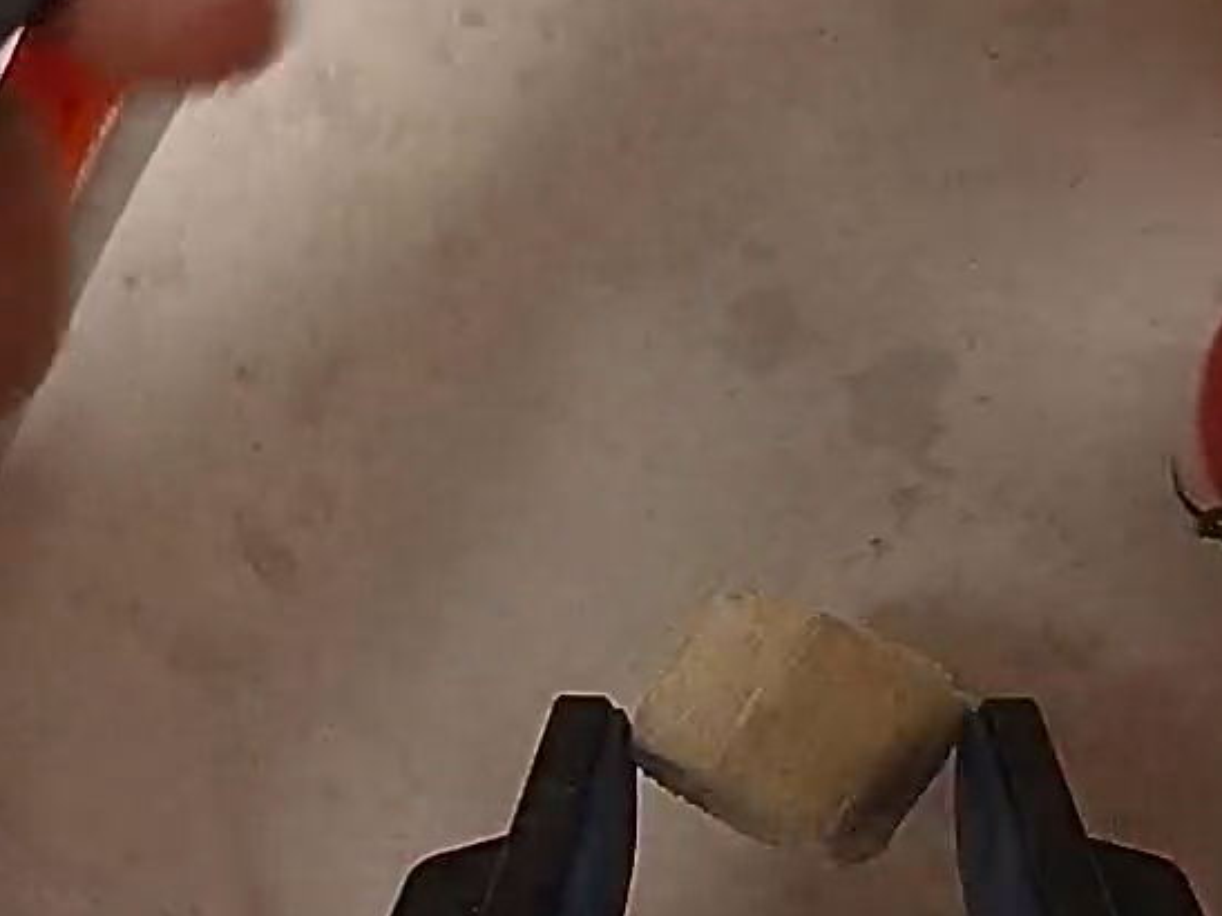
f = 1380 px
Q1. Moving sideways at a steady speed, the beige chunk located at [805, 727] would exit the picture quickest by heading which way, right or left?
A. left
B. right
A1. B.

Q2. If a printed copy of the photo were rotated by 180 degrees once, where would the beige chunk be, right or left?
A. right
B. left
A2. B.

